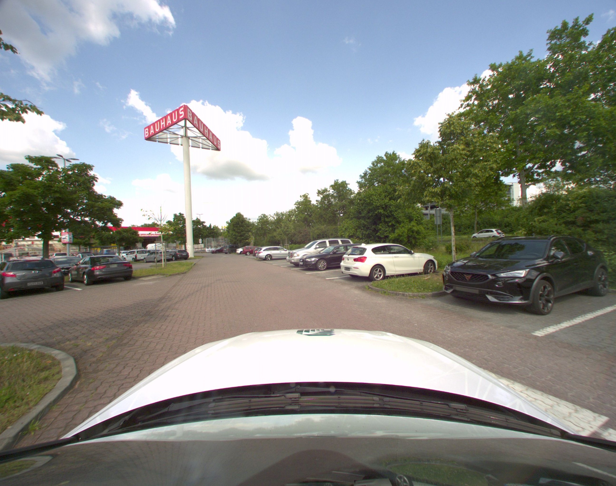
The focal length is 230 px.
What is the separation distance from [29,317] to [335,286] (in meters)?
8.55

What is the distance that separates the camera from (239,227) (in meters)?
58.3

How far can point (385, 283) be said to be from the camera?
7489 mm

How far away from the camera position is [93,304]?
23.3 feet

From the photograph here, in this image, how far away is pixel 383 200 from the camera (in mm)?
19844

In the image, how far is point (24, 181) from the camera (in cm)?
1127

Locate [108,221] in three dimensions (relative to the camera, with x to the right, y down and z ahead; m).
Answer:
(-12.52, -1.20, 14.18)

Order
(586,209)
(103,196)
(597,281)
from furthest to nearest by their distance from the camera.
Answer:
1. (103,196)
2. (586,209)
3. (597,281)

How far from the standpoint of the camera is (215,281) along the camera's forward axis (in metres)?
10.4

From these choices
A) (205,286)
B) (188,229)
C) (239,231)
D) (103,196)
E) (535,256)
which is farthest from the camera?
(239,231)

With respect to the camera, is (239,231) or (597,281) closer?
(597,281)

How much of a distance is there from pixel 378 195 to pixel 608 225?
13.2m

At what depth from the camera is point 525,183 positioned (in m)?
18.6

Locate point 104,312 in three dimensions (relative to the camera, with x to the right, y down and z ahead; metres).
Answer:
(-5.44, 1.82, 6.03)

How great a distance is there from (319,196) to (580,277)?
4142cm

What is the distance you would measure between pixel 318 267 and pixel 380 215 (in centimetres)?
988

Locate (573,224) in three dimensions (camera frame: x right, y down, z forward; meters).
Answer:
(11.49, -0.76, 10.15)

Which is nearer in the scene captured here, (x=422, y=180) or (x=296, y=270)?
(x=422, y=180)

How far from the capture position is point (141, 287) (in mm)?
9935

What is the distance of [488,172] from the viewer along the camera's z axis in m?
7.14

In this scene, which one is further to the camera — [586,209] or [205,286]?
[586,209]

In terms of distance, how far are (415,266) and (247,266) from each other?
12.9 meters

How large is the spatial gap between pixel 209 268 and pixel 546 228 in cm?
1990
